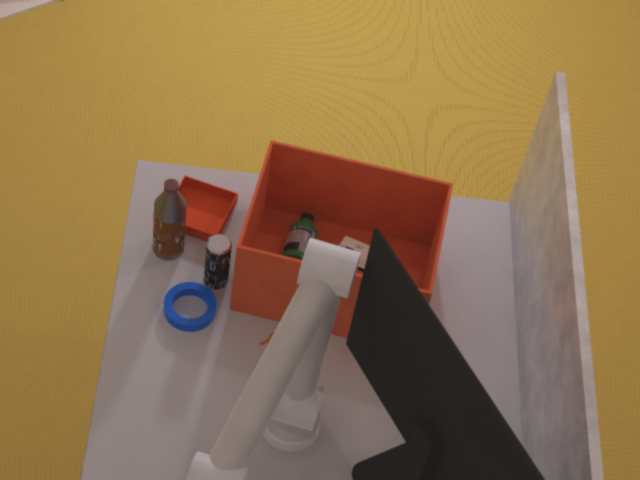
From the viewpoint of this photo, the tray located at (206, 207) is 2.94 meters away.
Looking through the camera, the can located at (217, 261) is about 2.73 meters away.
The estimated depth of the bottle located at (169, 222) from the camera is 2.74 meters.
Looking at pixel (417, 33) and pixel (29, 383), what sits nearer the lens is pixel (29, 383).
The distance of pixel (631, 355) from the bottle located at (169, 222) is about 1.53 meters.
